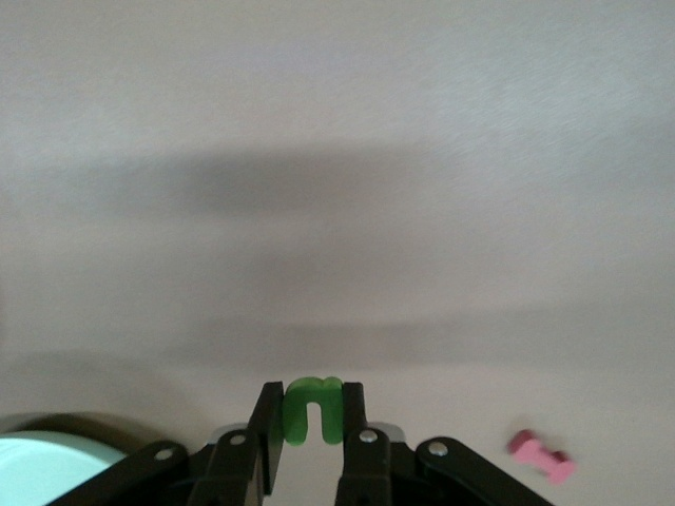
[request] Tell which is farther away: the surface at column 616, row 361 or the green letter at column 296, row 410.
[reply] The surface at column 616, row 361
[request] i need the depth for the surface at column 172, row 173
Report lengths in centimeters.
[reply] 20.8 centimetres
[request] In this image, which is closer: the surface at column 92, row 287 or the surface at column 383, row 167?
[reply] The surface at column 383, row 167
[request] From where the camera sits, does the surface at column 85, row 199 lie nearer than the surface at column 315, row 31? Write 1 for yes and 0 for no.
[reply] 0
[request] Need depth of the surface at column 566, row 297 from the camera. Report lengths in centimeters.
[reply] 20.4 centimetres
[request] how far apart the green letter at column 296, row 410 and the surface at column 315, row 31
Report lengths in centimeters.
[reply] 16.3 centimetres
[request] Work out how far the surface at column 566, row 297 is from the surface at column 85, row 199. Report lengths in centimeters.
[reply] 25.6 centimetres
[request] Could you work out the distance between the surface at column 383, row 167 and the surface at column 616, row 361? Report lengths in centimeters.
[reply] 15.7 centimetres
